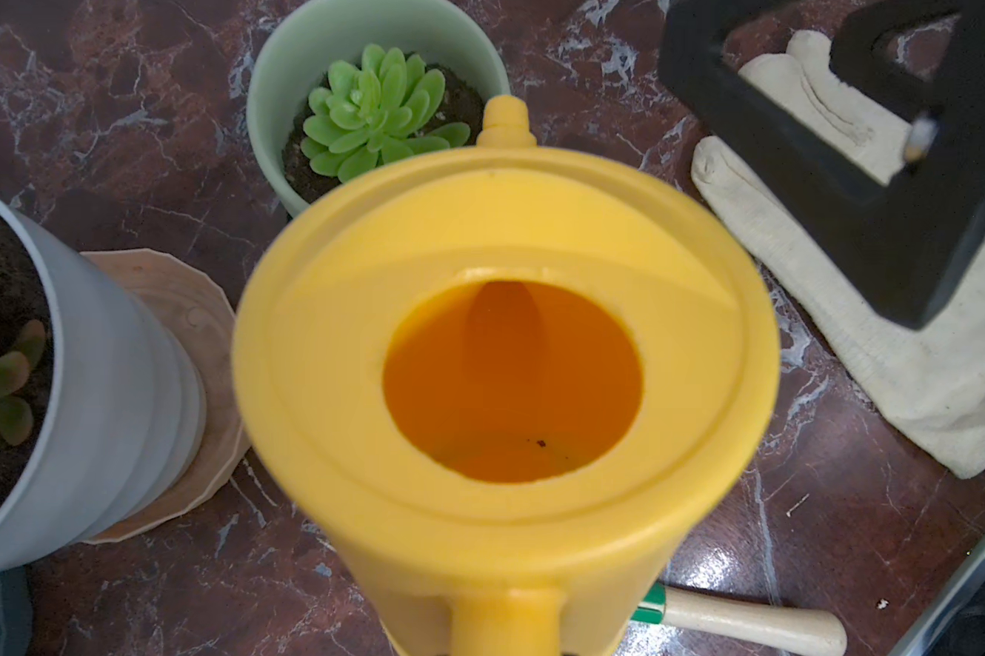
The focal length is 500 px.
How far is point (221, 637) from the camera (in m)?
0.248
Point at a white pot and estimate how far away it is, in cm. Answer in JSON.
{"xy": [124, 422], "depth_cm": 17.3}
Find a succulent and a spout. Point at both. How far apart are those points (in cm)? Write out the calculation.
Succulent: at (381, 98), depth ≈ 19.8 cm
Spout: at (503, 119), depth ≈ 10.7 cm
Difference in the image plane ≈ 7.4 cm
Depth difference = 19.8 − 10.7 = 9.1 cm
Distance = √(difference in the image plane² + depth difference²) = √(7.4² + 9.1²) = 11.7 cm
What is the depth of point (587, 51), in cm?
31.3
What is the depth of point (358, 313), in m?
0.083
